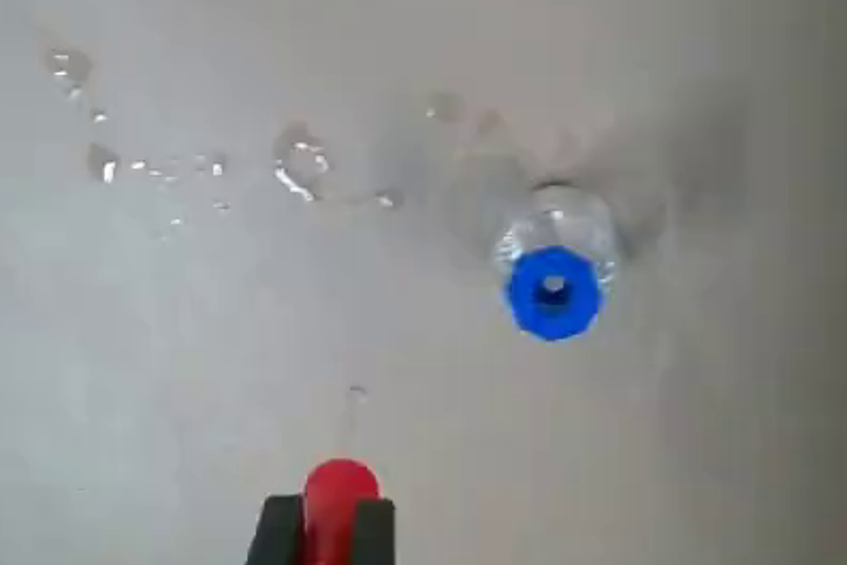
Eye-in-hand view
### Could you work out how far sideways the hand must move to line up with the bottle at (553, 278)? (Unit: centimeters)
The side offset from the fingertips to the bottle at (553, 278) works out to 7.8 cm right.

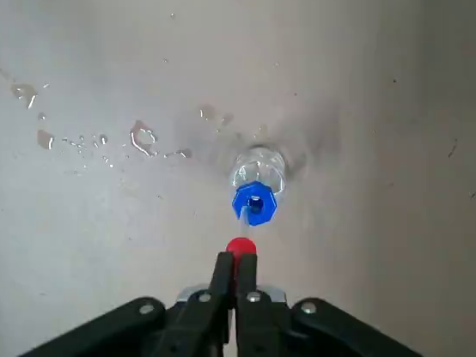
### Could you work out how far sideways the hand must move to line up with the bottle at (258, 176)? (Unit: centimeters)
The side offset from the fingertips to the bottle at (258, 176) works out to 0.9 cm right.

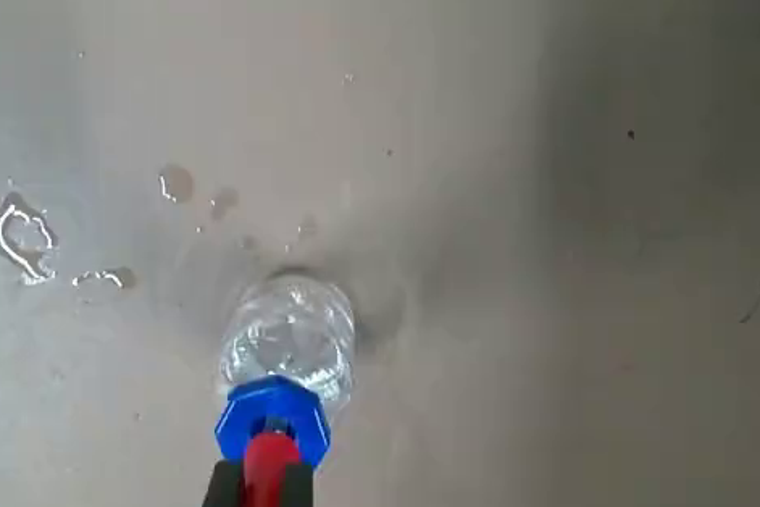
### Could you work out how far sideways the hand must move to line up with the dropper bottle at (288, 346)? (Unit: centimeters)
The side offset from the fingertips to the dropper bottle at (288, 346) works out to 0.4 cm right.

